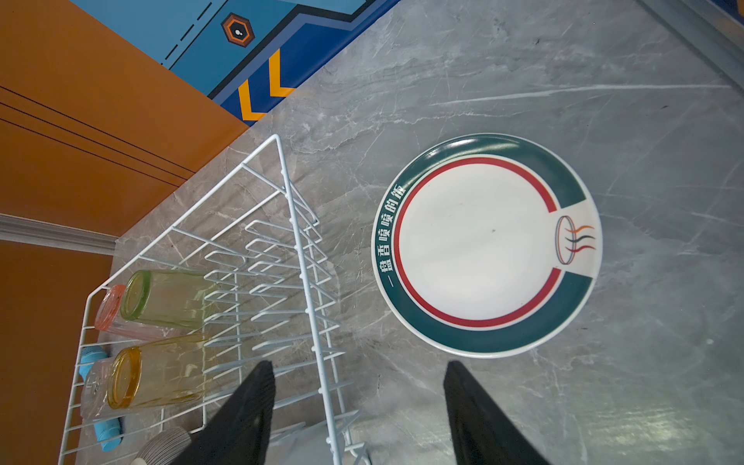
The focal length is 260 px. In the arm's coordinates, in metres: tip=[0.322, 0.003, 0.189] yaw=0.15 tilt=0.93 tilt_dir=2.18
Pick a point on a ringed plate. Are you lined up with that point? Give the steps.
Ringed plate: pixel (484, 241)
Spot straight below the gripper: (450, 345)
Offset right in the image ≈ 0.033 m
Offset up in the image ≈ 0.080 m
Image right, in the arm's axes = (cos(yaw), sin(yaw)) = (cos(0.15), sin(0.15)) = (0.989, 0.149)
Image up, in the arm's axes = (-sin(yaw), cos(yaw)) = (-0.149, 0.989)
Move = offset right × image right + offset up × image up = 0.033 × (0.989, 0.149) + 0.080 × (-0.149, 0.989) = (0.021, 0.084) m
Target = tip + move = (0.322, 0.003) + (0.021, 0.084) = (0.343, 0.087) m
Distance to move = √(0.021² + 0.084²) = 0.087 m
Lined up (within 0.02 m)? 0.087 ≥ 0.02, so no
